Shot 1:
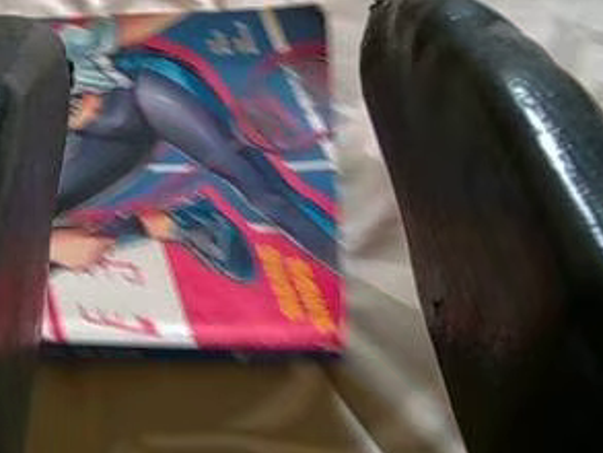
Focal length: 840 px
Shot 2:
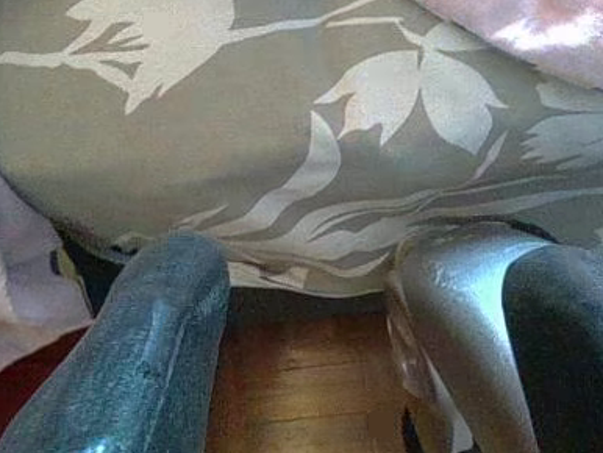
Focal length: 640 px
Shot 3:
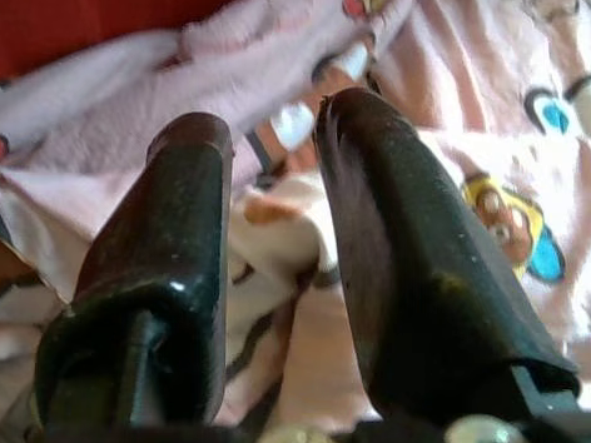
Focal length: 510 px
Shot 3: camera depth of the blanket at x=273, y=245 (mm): 227
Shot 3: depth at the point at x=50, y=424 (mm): 66
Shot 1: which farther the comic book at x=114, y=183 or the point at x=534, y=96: comic book at x=114, y=183
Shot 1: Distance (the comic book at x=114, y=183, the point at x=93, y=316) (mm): 54
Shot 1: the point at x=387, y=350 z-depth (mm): 305
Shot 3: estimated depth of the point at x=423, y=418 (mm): 87
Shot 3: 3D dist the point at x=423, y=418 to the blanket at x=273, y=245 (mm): 146
